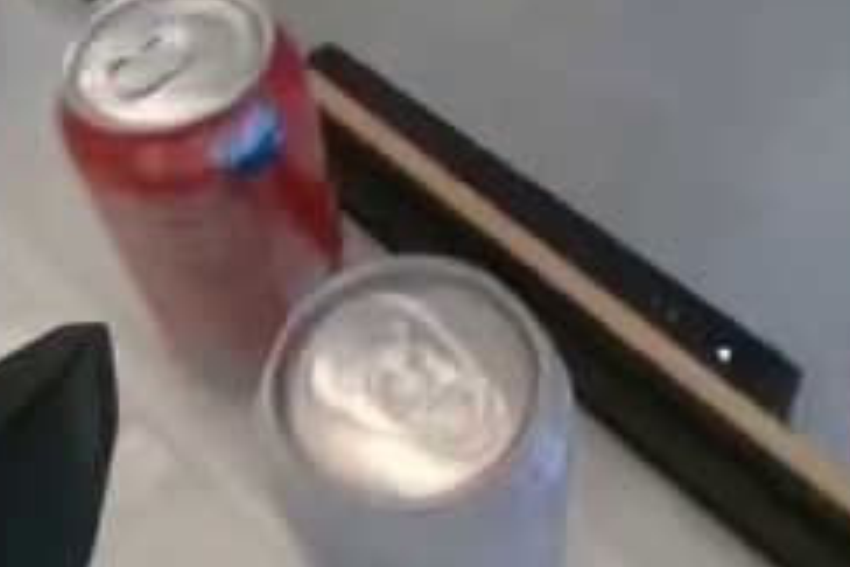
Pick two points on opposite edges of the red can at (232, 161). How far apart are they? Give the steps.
True size ≈ 6.4 cm
Endpoints: (105, 228), (316, 118)
Size in the image = √((316 − 105)² + (228 − 118)²) = 238 px
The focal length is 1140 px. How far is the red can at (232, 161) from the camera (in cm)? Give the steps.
Depth = focal length × true size / size in the image = 1140 × 6.4 / 238 = 30.7 cm
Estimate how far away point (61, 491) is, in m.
0.09
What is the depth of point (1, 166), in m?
0.43
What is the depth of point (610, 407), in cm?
34.8
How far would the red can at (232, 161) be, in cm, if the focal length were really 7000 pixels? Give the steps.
Depth = focal length × true size / size in the image = 7000 × 6.4 / 238 = 188.2 cm
